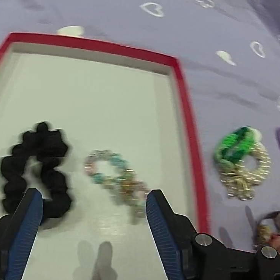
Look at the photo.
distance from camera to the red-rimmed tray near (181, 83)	10.4 inches
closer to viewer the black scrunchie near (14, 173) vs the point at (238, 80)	the black scrunchie near (14, 173)
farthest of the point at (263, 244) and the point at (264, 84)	the point at (264, 84)
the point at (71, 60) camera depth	10.3 inches
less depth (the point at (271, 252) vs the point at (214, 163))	the point at (271, 252)
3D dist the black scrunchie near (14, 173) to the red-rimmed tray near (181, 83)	7.9 inches
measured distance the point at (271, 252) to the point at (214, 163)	7.1 inches
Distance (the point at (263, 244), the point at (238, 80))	9.5 inches
